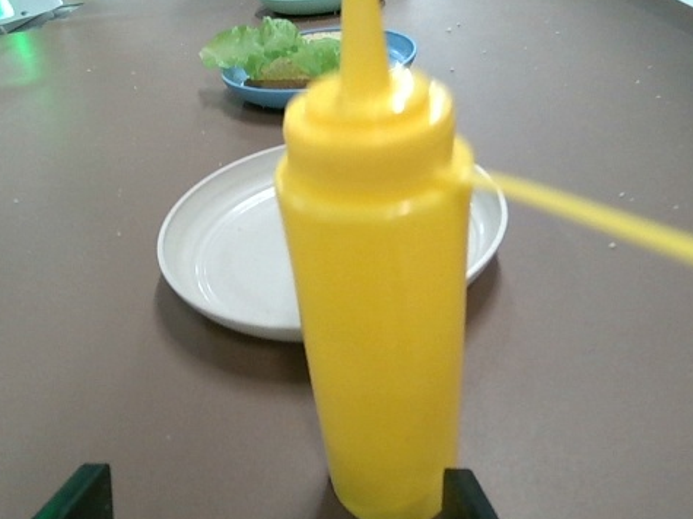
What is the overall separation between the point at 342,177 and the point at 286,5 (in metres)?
0.74

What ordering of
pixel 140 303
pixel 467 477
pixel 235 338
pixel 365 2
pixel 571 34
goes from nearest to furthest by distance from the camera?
pixel 365 2
pixel 467 477
pixel 235 338
pixel 140 303
pixel 571 34

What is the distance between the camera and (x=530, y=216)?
356 millimetres

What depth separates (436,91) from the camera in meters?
0.13

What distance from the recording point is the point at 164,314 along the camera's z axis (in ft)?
1.02

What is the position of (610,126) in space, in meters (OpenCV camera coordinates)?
(0.201, -0.102, 0.441)

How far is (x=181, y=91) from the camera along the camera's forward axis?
603 mm

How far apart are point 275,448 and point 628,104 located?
1.323ft

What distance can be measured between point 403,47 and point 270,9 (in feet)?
1.11

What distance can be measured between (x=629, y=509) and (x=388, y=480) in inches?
3.55

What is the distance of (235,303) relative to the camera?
0.30m

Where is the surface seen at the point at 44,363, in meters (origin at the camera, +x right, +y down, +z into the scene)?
(-0.160, 0.055, 0.289)

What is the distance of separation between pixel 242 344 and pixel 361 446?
125 millimetres

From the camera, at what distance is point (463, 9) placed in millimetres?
729

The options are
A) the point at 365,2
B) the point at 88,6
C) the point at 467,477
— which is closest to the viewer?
the point at 365,2

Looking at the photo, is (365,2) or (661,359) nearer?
(365,2)

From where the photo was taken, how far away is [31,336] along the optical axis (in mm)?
308

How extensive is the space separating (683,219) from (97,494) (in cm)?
34.0

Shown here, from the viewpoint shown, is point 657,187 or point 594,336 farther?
point 657,187

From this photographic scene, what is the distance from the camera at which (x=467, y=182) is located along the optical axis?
0.13 m

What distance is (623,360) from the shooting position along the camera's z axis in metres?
0.26

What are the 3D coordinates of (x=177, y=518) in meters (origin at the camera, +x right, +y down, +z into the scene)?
(-0.066, 0.101, 0.213)

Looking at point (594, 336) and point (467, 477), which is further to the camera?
point (594, 336)
